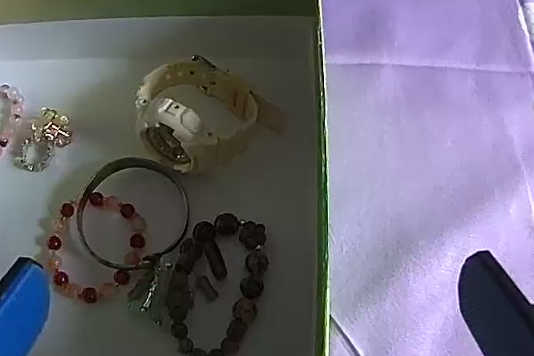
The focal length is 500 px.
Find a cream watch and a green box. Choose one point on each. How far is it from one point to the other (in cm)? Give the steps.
Cream watch: at (173, 130), depth ≈ 23.5 cm
Green box: at (74, 43), depth ≈ 29.5 cm
Offset in the image plane ≈ 9.2 cm
Depth offset = 29.5 - 23.5 = 6.0 cm
Distance = √(offset in the image plane² + depth offset²) = √(9.2² + 6.0²) = 11.0 cm
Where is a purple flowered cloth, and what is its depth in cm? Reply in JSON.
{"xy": [498, 112], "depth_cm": 27.8}
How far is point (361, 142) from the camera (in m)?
0.272
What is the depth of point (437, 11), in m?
0.322
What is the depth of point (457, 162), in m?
0.262
